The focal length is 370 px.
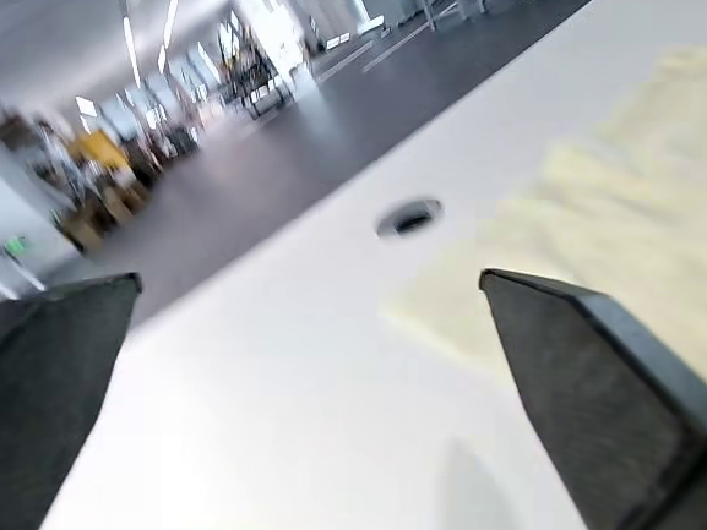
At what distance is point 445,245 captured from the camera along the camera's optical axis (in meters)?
0.315

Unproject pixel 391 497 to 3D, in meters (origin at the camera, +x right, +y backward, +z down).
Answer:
(0.017, -0.168, 0.106)

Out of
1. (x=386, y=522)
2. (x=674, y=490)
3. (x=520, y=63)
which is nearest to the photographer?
(x=674, y=490)

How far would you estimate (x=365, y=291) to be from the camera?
31.6 cm

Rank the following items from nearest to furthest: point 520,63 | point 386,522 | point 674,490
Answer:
point 674,490, point 386,522, point 520,63

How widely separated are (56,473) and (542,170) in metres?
0.365

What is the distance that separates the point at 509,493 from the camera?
0.486ft

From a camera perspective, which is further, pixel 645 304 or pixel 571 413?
pixel 645 304

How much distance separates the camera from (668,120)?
299 millimetres

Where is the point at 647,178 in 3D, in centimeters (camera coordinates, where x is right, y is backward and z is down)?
(19.7, -25.9, -5.8)

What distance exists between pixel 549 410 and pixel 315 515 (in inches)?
6.04

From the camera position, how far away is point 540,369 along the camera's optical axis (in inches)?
2.83

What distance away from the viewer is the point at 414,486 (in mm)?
167

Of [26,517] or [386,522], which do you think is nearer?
[26,517]

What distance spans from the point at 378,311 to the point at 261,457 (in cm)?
12.9

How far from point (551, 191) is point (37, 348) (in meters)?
0.327

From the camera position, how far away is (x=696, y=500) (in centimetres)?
4.2

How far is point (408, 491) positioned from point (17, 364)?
6.39 inches

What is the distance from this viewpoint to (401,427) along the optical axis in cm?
19.5

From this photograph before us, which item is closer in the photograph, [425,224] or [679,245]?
[679,245]

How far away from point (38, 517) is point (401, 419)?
6.67 inches

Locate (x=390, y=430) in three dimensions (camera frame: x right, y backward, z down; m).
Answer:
(0.019, -0.197, 0.088)

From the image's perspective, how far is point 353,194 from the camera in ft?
1.723
